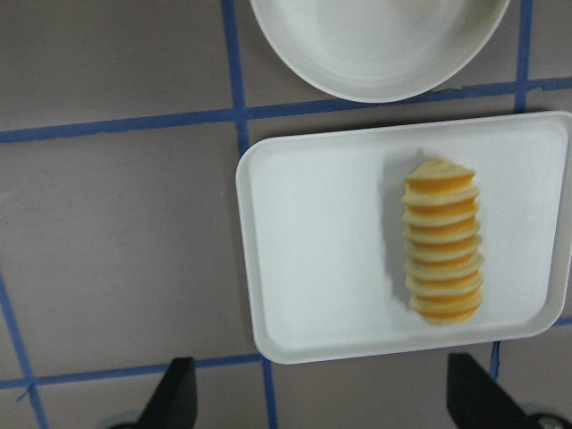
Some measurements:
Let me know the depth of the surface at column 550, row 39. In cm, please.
About 33.8 cm from the camera.
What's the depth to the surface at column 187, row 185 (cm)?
Depth: 36.2 cm.
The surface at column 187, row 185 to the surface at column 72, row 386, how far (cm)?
It comes to 24.8 cm.
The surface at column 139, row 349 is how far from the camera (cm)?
41.3 cm, roughly.
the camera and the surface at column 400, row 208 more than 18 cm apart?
yes
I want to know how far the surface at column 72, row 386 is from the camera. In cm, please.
Looks like 42.2 cm.
